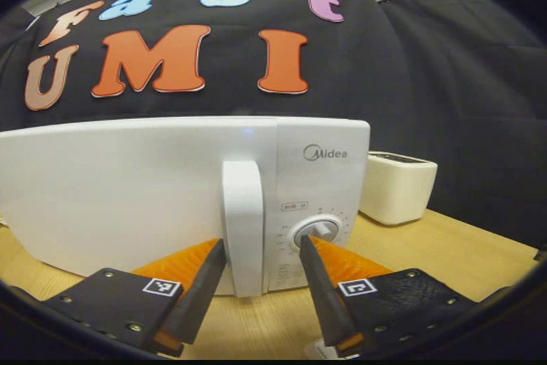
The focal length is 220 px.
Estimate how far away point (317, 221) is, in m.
0.15
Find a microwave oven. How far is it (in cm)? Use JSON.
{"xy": [171, 199], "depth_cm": 13.0}
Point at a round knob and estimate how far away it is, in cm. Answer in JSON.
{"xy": [320, 231], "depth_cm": 14.4}
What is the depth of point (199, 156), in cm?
12.6
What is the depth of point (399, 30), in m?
0.64
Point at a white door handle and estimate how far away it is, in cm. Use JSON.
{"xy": [243, 227], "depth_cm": 11.7}
